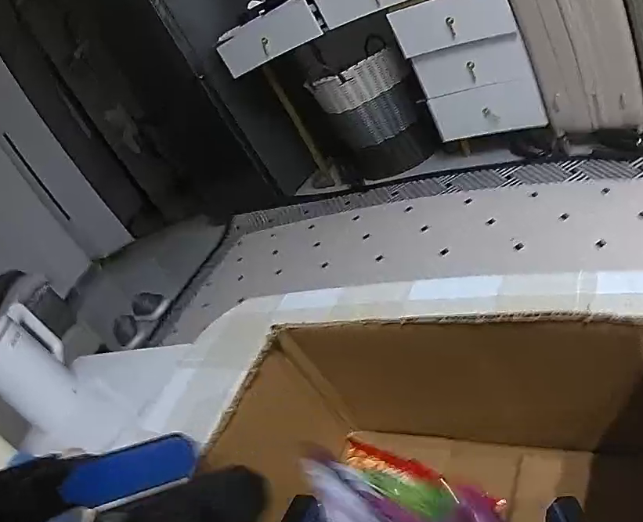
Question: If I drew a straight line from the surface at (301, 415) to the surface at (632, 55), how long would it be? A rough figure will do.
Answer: about 1.4 m

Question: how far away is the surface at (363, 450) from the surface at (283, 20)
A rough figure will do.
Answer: about 1.6 m

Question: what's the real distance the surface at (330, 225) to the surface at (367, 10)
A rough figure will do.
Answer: about 0.8 m

